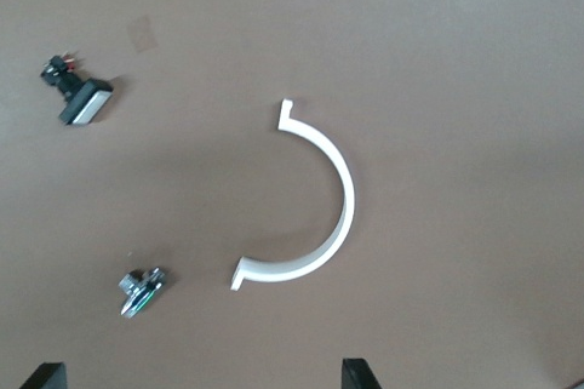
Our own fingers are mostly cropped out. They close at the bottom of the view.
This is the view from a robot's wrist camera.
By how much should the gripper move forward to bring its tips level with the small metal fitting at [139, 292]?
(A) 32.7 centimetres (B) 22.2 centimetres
(A) 32.7 centimetres
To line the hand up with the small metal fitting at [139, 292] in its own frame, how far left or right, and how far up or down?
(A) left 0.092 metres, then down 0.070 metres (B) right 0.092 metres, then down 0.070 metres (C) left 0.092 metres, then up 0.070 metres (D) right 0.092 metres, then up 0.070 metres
(A) left 0.092 metres, then down 0.070 metres
